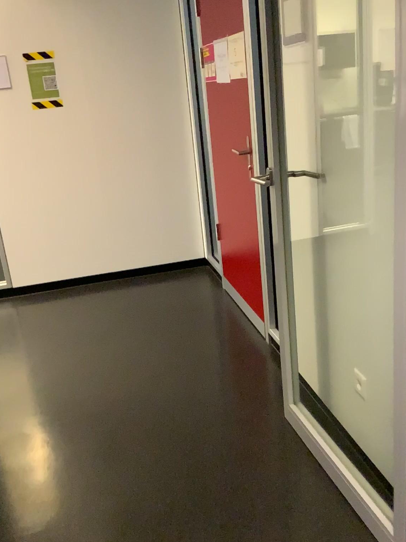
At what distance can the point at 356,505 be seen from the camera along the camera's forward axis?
6.05ft

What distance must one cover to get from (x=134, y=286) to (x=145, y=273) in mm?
241

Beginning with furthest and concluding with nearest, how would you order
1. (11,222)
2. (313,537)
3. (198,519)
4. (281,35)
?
(11,222) → (281,35) → (198,519) → (313,537)

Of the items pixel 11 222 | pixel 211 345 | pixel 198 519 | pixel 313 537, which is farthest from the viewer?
pixel 11 222

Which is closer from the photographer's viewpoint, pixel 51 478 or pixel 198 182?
pixel 51 478

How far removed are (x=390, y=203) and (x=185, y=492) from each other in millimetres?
1239

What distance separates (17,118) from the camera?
4002 millimetres

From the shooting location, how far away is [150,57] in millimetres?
4078

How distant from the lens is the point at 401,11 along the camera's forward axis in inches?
46.0

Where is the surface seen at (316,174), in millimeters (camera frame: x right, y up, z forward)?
(429, 366, 2140)

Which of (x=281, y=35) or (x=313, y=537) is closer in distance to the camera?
(x=313, y=537)

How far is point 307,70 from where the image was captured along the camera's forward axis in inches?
79.5

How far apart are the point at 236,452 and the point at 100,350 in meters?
1.28

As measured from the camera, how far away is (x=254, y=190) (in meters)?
2.85

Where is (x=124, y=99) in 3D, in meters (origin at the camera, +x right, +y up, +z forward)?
(-0.57, 1.25, 4.12)

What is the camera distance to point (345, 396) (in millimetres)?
2124

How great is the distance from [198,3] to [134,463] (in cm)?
256

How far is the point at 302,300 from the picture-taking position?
8.10ft

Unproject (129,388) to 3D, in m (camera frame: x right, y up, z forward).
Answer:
(-0.36, -0.58, 2.83)

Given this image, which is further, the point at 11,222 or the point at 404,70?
the point at 11,222

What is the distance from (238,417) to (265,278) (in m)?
0.79

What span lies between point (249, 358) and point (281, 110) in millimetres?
1394

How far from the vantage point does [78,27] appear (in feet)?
12.9
